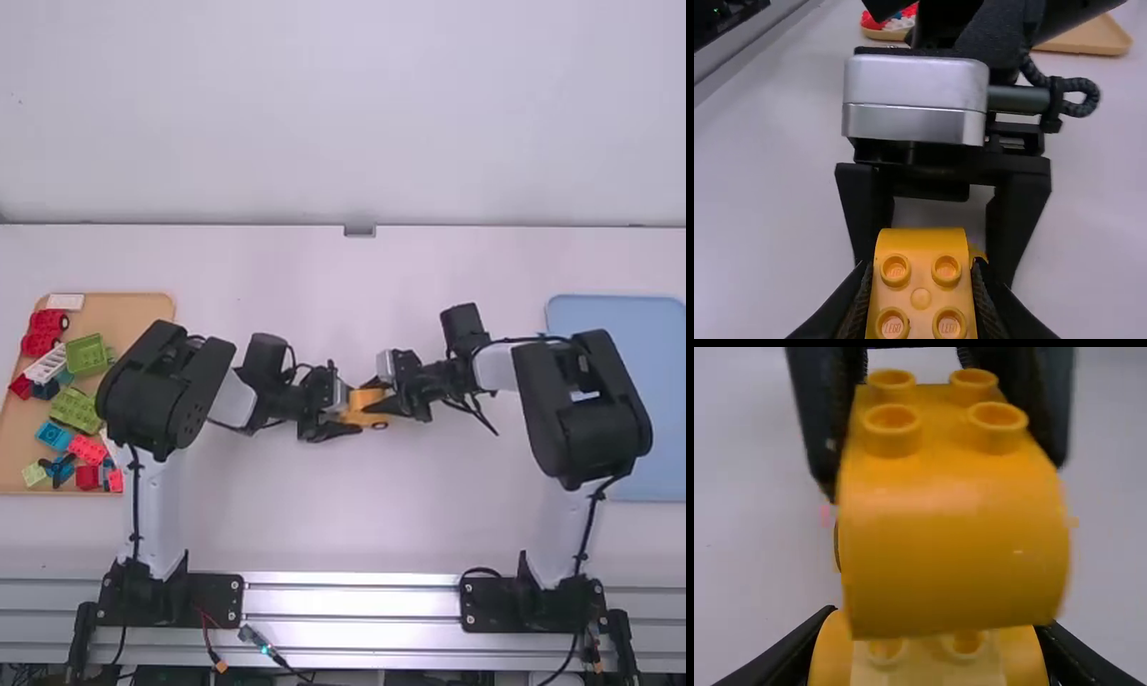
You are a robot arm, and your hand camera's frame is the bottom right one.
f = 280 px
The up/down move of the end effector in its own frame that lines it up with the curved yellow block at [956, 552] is 0.052 m up.
